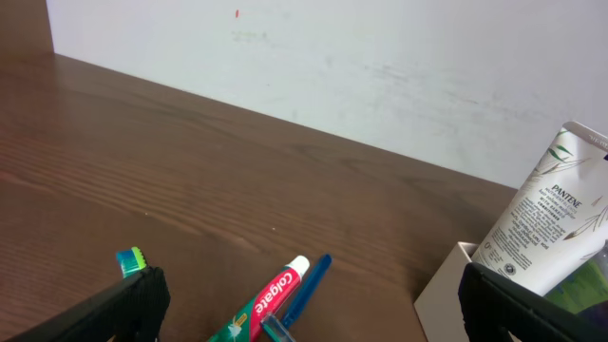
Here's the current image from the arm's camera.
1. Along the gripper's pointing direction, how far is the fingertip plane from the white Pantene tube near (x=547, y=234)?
9.4 cm ahead.
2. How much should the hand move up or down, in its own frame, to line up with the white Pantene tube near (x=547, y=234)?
The gripper should go 5.5 cm down.
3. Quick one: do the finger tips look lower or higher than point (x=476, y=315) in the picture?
In the picture, the finger tips appear higher than point (x=476, y=315).
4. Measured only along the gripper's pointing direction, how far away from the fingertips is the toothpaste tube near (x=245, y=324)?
9.0 cm forward.
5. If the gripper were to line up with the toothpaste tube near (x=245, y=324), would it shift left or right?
Easy: left.
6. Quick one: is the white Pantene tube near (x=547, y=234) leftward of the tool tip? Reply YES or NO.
NO
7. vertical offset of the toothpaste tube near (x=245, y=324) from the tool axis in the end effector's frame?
The gripper should go 13.7 cm down.
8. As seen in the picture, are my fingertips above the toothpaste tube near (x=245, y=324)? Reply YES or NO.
YES.
